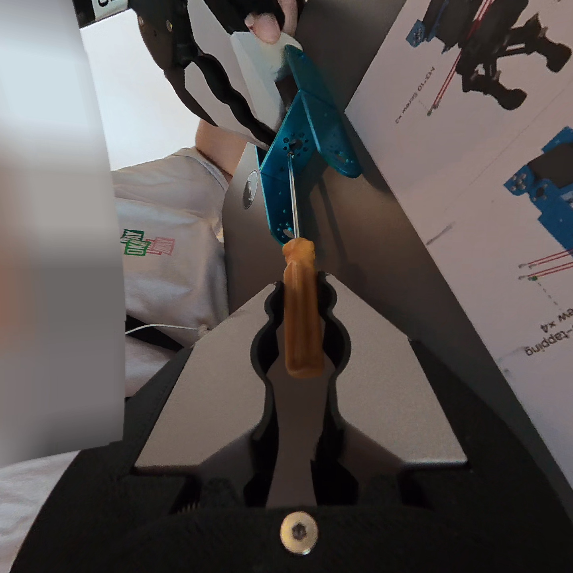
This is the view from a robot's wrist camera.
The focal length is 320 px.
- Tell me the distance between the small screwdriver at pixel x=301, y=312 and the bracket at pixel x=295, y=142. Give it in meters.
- Somewhere around 0.120 meters.
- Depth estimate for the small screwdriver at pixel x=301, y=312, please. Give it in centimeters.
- It's roughly 13.6 centimeters from the lens.
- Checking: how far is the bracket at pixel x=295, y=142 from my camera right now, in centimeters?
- Estimated at 20.5 centimeters.
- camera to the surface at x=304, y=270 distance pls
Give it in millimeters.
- It's roughly 148 millimeters from the lens.
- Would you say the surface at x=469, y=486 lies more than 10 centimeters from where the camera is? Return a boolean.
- False
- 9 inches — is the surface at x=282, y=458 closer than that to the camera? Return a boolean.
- True
